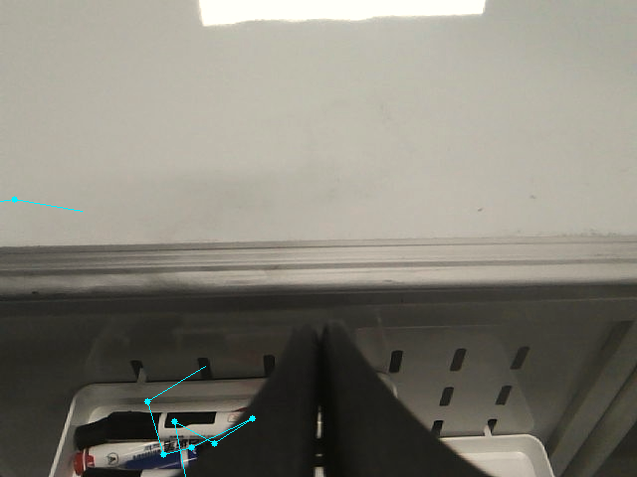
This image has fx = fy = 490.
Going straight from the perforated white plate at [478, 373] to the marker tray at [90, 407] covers 24.7 cm.
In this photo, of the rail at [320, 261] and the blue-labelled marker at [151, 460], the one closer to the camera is the rail.
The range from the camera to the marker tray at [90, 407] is 30.6 cm.
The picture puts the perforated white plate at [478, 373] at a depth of 31.7 cm.
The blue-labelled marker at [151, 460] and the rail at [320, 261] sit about 17.4 cm from each other.
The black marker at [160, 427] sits 29.3 cm from the camera.
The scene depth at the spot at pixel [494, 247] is 20.1 cm.
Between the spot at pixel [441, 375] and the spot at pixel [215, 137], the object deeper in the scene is the spot at pixel [441, 375].
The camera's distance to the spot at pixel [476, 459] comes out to 37.7 cm.
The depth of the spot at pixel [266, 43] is 20.4 cm.
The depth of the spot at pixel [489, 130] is 20.6 cm.
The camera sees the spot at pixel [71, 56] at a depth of 20.1 cm.
